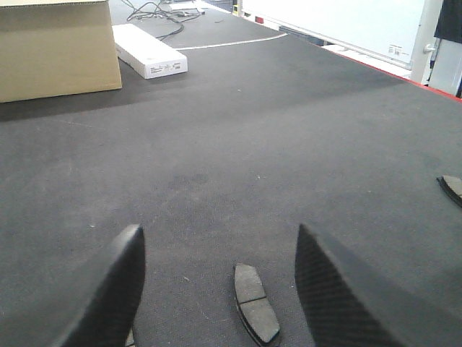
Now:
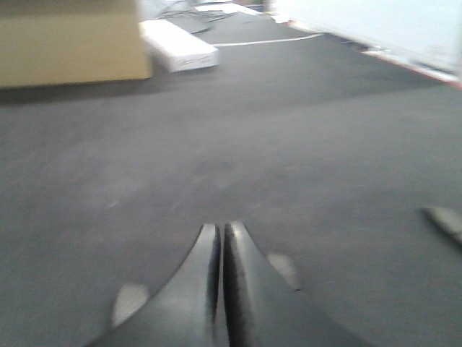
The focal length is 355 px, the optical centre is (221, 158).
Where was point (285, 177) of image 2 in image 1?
[254, 187]
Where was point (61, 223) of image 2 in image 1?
[42, 248]
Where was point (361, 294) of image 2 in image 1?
hidden
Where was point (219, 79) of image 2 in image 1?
[190, 87]
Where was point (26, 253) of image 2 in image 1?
[11, 281]
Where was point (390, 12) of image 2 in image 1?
[351, 12]
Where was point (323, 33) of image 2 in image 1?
[289, 33]
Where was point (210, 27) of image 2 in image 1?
[181, 29]
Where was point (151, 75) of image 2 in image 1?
[123, 85]
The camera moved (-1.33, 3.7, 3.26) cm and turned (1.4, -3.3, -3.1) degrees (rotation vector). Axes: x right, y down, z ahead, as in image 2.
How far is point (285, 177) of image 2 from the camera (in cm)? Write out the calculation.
Same point in image 1: (254, 187)
Lens distortion: small
With the camera's turn undone = (254, 187) rotated by (-1.4, 3.3, 3.1) degrees = (273, 198)
Disparity in y = 198 − 177 = 21 px
Pixels from centre = 198 − 158 = 40 px
Depth = (focal length × move down − pixels from centre × move ahead) ÷ disparity = (355 × 3.7 − 40 × 3.26) ÷ 21 = (1313.5 − 130.4) ÷ 21 = 1183.1 ÷ 21 = 56.3 cm
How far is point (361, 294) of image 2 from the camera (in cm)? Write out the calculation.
Same point in image 1: hidden, so can't triangulate
Depth by eye ≈ 37.0 cm
